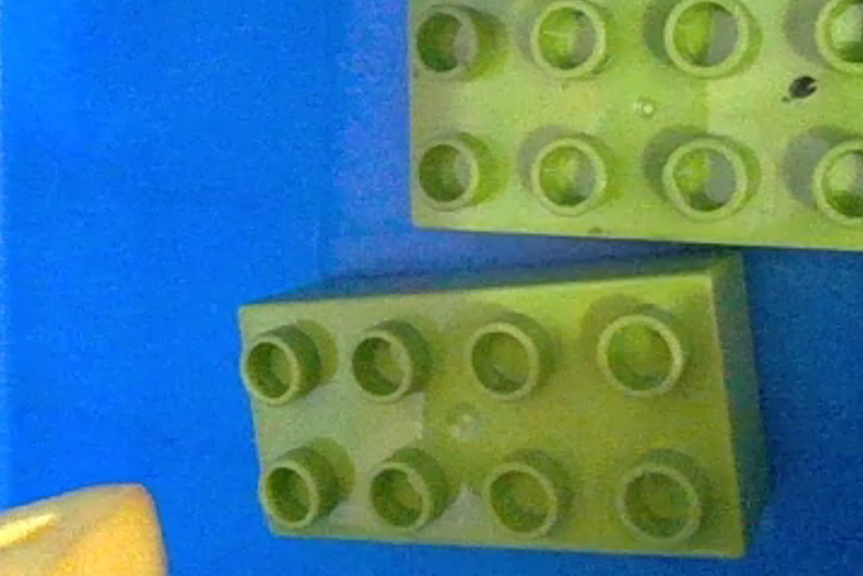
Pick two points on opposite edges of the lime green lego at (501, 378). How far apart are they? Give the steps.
Actual size ≈ 3.2 cm
Endpoints: (494, 275), (513, 546)
Size in pixels = sqrt((513 - 494)^2 + (546 - 275)^2) = 272 px
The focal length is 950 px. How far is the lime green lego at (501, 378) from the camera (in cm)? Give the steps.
Distance = focal length * actual size / size in pixels = 950 * 3.2 / 272 = 11.2 cm
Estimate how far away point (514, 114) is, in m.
0.12
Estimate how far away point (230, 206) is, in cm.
14.8
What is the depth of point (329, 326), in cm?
12.0
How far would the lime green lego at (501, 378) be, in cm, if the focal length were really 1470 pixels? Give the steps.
Distance = focal length * actual size / size in pixels = 1470 * 3.2 / 272 = 17.3 cm
